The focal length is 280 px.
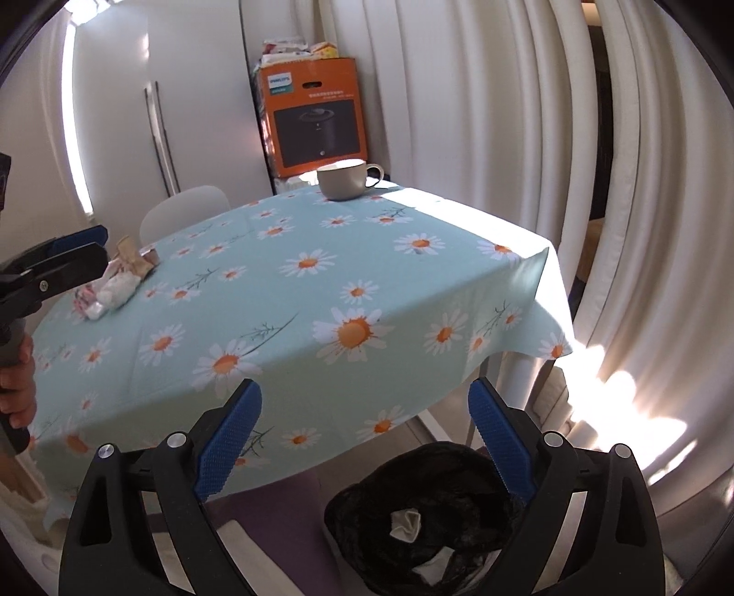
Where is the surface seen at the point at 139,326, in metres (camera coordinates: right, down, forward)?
(-0.270, 0.024, 0.267)

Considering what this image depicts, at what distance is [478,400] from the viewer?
0.339ft

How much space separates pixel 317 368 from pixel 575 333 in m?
0.71

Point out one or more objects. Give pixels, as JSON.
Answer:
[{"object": "black-lined bin", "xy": [426, 518]}]

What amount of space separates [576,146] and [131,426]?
2.732 feet

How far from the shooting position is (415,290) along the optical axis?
250 mm

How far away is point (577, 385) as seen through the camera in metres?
0.58

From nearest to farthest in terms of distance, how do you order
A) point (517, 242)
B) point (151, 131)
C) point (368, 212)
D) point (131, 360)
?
point (131, 360) → point (517, 242) → point (368, 212) → point (151, 131)

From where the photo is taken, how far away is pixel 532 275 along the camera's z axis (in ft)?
1.01

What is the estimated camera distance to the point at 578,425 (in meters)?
0.62

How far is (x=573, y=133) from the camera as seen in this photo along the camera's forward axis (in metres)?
0.39

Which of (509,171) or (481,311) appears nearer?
(481,311)

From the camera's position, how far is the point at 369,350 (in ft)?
0.78

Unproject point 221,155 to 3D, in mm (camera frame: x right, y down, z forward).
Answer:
(-689, -750, 1139)

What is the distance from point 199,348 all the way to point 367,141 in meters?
1.32

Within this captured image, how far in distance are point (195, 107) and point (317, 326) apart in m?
1.43

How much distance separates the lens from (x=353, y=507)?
0.31 meters
